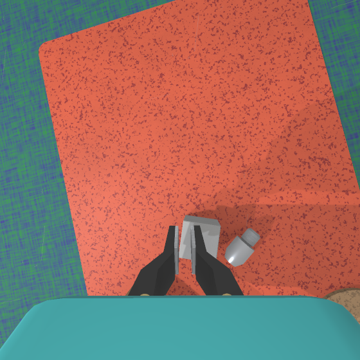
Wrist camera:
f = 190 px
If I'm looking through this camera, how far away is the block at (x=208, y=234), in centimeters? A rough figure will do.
Looks like 16 centimeters.
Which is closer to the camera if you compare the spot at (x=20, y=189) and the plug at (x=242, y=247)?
That's the plug at (x=242, y=247).
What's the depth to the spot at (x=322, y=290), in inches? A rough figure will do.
Roughly 7 inches from the viewpoint.
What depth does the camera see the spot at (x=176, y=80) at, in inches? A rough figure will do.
Its depth is about 8 inches.
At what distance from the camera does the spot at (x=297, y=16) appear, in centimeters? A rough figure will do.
It's 19 centimeters away.
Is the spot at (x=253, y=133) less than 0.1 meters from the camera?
No.
